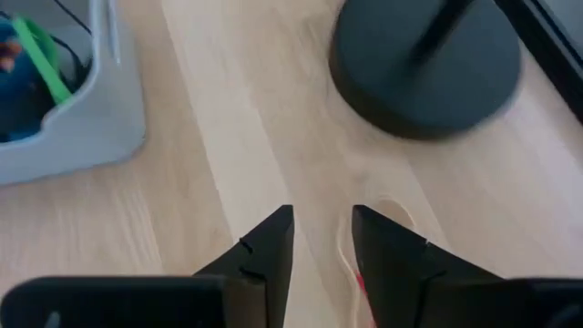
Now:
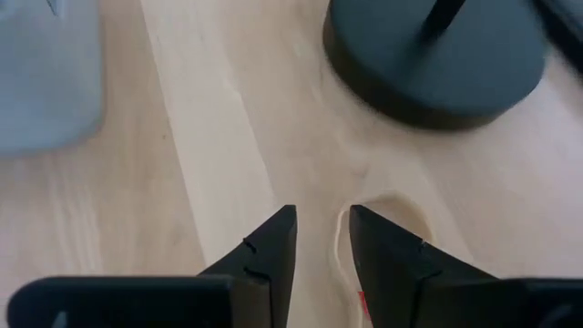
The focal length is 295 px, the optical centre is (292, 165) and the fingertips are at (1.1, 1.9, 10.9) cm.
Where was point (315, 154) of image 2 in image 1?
[323, 163]
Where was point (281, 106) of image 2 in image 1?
[292, 121]
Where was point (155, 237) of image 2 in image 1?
[197, 236]
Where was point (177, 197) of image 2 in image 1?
[211, 202]
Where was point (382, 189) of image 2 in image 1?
[380, 193]
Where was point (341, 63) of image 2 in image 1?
[343, 85]
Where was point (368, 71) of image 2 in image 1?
[366, 94]
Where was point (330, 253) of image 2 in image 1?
[335, 250]
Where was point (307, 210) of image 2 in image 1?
[315, 212]
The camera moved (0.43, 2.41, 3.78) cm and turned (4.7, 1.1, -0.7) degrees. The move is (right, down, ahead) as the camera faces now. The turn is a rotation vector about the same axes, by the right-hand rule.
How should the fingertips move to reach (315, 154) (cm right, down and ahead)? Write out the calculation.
Same point in image 1: (323, 163)
Lens distortion: small
Corrected for the turn = (323, 163) rotated by (-4.7, -1.1, 0.7) degrees = (317, 188)
Parallax in y = 188 - 154 = 34 px
Pixels from centre = 188 - 165 = 23 px
Depth = (focal length * move down - pixels from centre * move ahead) / parallax = (295 * 2.41 - 23 * 3.78) / 34 = (710.95 - 86.94) / 34 = 624.01 / 34 = 18.4 cm
Right of the camera = (x - centre x) * depth / focal length = (315 - 292) * 18.4 / 295 = 1.4 cm
Down from the camera = (y - centre y) * depth / focal length = (154 - 165) * 18.4 / 295 = -0.7 cm
Offset = (right, down, depth) - fingertips = (1.4, -0.7, 18.4) - (1.1, 1.9, 10.9) = (0.3, -2.6, 7.5) cm
Between the fingers? no
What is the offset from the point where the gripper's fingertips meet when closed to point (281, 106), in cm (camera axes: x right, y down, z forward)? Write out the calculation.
Same point in image 1: (292, 121)
Lens distortion: small
Corrected for the turn = (292, 121) rotated by (-4.7, -1.1, 0.7) degrees = (287, 145)
Parallax in y = 145 - 106 = 39 px
Pixels from centre = 145 - 165 = -20 px
Depth = (focal length * move down - pixels from centre * move ahead) / parallax = (295 * 2.41 - (-20) * 3.78) / 39 = (710.95 - (-75.6)) / 39 = 786.55 / 39 = 20.2 cm
Right of the camera = (x - centre x) * depth / focal length = (281 - 292) * 20.2 / 295 = -0.8 cm
Down from the camera = (y - centre y) * depth / focal length = (106 - 165) * 20.2 / 295 = -4.0 cm
Offset = (right, down, depth) - fingertips = (-0.8, -4.0, 20.2) - (1.1, 1.9, 10.9) = (-1.9, -5.9, 9.3) cm
Between the fingers? no
